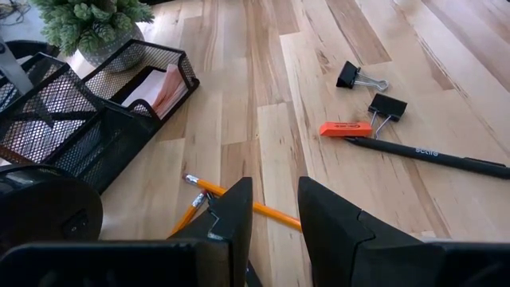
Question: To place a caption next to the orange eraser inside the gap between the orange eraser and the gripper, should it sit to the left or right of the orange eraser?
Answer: left

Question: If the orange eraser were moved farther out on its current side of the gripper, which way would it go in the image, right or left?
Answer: right

